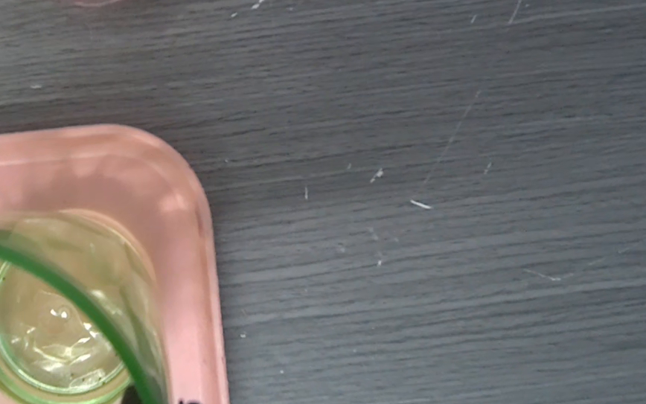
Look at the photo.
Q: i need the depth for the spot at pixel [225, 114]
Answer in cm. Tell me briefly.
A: Its depth is about 17.5 cm.
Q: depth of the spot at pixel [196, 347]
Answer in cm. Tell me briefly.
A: It's about 17.6 cm away.
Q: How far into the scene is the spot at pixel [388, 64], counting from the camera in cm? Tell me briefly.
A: Roughly 18.8 cm from the viewpoint.
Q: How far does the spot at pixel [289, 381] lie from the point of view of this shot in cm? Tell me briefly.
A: It's about 18.8 cm away.
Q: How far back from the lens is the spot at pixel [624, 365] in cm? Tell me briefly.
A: 21.5 cm or so.
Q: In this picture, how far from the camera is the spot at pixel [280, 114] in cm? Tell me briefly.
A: It's roughly 18.0 cm from the lens.
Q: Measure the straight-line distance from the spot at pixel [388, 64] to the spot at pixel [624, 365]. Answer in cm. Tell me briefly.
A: About 12.7 cm apart.
